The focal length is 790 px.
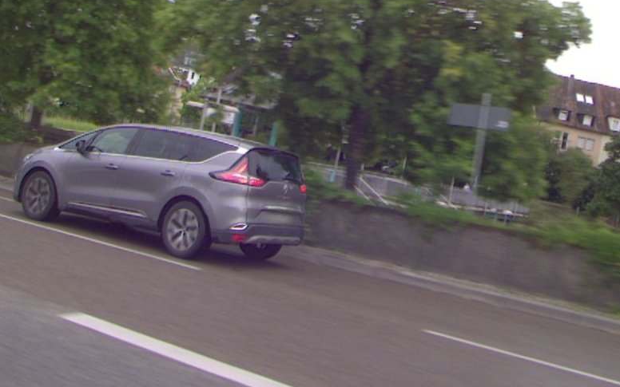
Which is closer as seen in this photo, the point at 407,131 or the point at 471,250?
the point at 471,250

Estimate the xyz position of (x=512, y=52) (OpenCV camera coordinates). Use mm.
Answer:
(3833, -2579, 14686)

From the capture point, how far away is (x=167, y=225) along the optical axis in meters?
10.4

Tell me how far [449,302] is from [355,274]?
1835 millimetres

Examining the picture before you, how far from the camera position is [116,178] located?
11.0 meters

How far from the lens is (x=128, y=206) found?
10825 millimetres

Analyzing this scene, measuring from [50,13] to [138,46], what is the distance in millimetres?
2419

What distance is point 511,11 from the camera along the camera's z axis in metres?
13.7

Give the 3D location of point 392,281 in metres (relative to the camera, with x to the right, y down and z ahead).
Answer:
(1.21, 1.23, 11.54)

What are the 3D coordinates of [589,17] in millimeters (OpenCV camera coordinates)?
(5347, -3231, 14761)

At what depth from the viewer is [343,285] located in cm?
1026

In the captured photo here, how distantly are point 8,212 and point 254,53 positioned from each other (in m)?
5.39

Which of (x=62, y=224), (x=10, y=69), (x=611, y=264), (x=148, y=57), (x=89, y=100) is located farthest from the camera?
(x=10, y=69)

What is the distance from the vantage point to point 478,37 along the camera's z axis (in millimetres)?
14984

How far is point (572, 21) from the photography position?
14706 mm

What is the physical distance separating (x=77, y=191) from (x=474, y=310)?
18.9 feet

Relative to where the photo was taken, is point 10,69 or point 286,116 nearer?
point 286,116

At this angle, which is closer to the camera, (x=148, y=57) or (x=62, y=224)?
(x=62, y=224)

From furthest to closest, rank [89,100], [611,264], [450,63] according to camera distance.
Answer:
[89,100]
[450,63]
[611,264]

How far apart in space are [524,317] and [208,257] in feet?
13.3

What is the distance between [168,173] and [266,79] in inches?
144

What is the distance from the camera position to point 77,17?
18.1 meters

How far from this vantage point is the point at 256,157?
33.2ft
